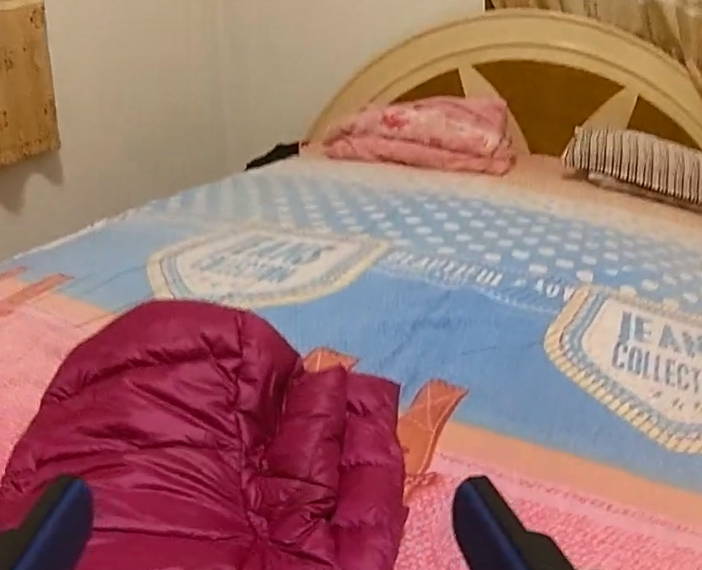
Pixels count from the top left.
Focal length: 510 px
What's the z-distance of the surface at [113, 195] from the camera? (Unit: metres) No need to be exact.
1.79

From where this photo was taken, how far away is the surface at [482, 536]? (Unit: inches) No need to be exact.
4

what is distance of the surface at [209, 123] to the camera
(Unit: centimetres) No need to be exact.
217

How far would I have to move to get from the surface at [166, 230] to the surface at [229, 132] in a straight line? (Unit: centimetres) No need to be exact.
159

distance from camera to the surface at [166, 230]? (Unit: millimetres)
846

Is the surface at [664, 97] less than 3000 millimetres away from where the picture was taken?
yes

